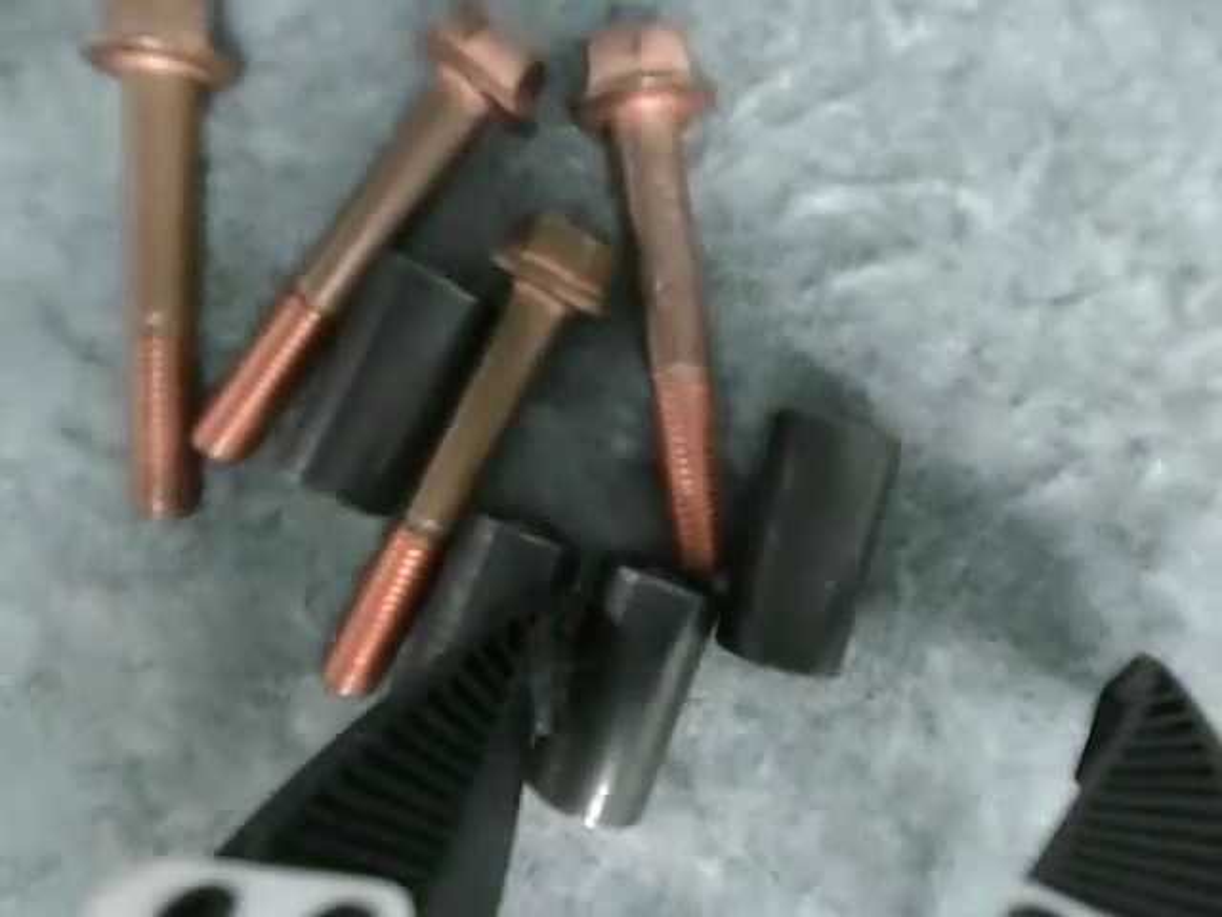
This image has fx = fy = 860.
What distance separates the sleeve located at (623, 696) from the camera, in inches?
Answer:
4.5 inches
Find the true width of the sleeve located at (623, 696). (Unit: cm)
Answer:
1.5 centimetres
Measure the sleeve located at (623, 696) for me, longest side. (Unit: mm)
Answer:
34 millimetres
